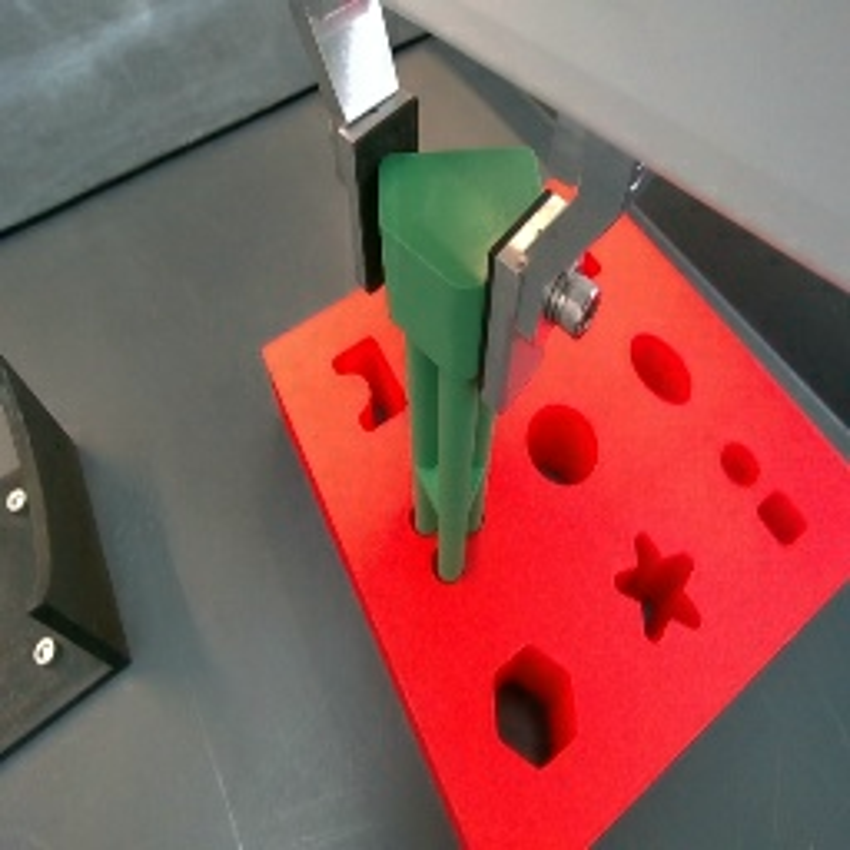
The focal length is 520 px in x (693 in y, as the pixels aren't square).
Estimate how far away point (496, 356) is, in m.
0.126
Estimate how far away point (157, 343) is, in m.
0.346
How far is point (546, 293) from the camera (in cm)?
11.1
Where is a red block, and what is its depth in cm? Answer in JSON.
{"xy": [662, 519], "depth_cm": 24.0}
